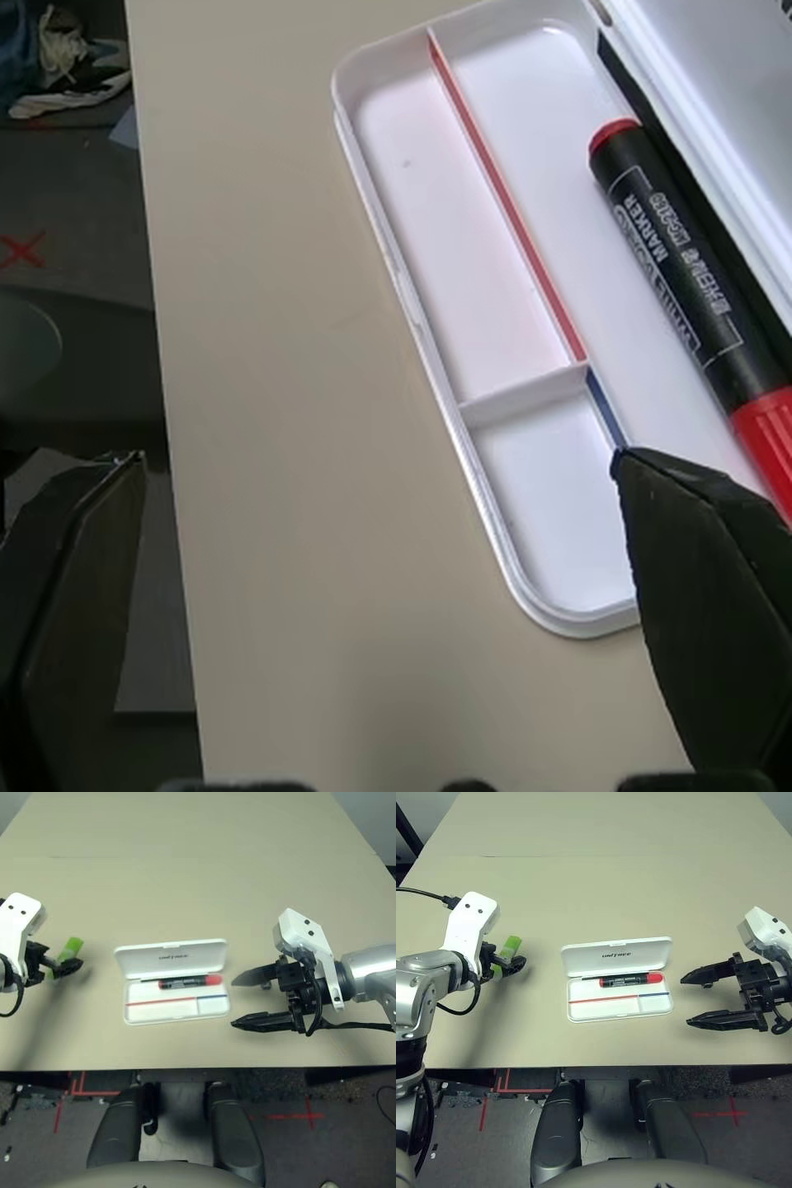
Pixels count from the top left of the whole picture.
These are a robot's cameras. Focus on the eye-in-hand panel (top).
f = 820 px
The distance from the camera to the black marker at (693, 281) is 0.217 m.
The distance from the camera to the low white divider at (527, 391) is 0.216 m.
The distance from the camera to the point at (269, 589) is 0.214 m.
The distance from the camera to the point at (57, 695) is 0.079 m.
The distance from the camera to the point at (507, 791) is 0.185 m.
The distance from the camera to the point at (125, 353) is 0.447 m.
